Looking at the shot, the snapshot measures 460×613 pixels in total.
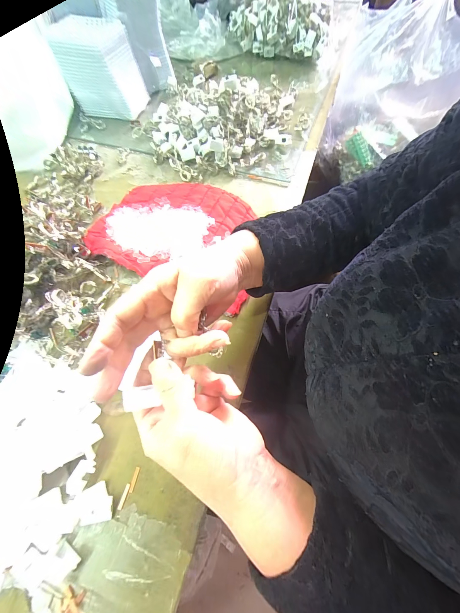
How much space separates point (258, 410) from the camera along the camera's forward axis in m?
0.402

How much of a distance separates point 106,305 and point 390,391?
33.5 centimetres

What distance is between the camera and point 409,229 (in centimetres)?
17.3

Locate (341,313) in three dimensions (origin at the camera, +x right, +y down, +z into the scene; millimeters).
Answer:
(87, 5, 187)

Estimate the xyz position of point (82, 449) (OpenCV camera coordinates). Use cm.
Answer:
(-15.4, 15.0, 25.2)

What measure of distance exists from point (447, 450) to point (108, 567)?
293mm

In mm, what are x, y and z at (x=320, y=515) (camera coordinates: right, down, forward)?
(64, 147, 170)

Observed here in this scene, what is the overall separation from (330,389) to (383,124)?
614mm

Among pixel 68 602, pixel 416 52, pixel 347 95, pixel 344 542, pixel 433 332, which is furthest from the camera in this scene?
pixel 347 95

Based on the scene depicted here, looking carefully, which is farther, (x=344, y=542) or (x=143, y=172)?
(x=143, y=172)

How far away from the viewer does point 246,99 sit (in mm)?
453

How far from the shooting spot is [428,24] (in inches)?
17.18

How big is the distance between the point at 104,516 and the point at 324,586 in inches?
7.89

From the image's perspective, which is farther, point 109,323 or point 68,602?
point 68,602

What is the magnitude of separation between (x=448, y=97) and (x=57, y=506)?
874 mm

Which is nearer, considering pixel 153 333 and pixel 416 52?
pixel 153 333

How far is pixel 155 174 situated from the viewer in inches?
17.89

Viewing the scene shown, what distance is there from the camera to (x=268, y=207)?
41.5cm

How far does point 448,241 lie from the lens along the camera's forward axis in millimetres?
145

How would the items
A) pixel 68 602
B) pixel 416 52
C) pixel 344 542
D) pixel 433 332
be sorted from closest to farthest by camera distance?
pixel 433 332 → pixel 344 542 → pixel 68 602 → pixel 416 52

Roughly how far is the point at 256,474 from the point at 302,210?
0.823 feet

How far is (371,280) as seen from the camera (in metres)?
0.174

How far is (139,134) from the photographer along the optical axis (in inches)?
19.56
